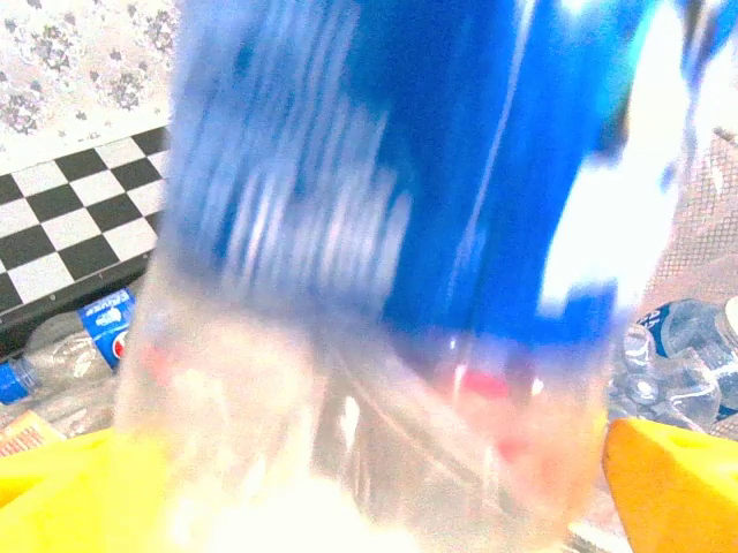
**Out of the surface at (103, 61) and the surface at (73, 533), which is closer in? Reply in plain English.**
Measured from the camera, the closer of the surface at (103, 61) and the surface at (73, 533) is the surface at (73, 533).

**Not the pixel distance, the real one: how far is the surface at (76, 247) from the surface at (4, 123)? Reply in plain English.**
Going straight from the surface at (76, 247) to the surface at (4, 123) covers 22.4 cm.

**What's the camera depth reading for the surface at (77, 59)? Reply in plain English.**
The range from the camera to the surface at (77, 59) is 50.0 cm.

**Camera-to-surface at (4, 123) range? Reply in plain English.**
The range from the camera to the surface at (4, 123) is 50.1 cm.

**Is the surface at (76, 247) less than 30 cm from the camera?**
no

**Camera distance of the surface at (115, 68)? Reply in plain English.**
The surface at (115, 68) sits 53.1 cm from the camera.

**Can you tell if the surface at (128, 290) is more than 20 cm away from the camera?**
yes

